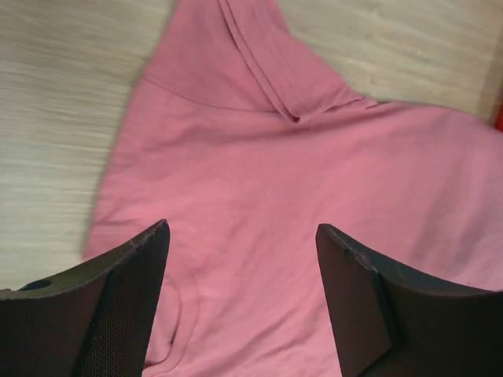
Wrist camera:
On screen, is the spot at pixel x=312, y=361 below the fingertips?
yes

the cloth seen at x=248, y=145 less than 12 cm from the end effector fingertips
no

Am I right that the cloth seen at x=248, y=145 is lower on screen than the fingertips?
no

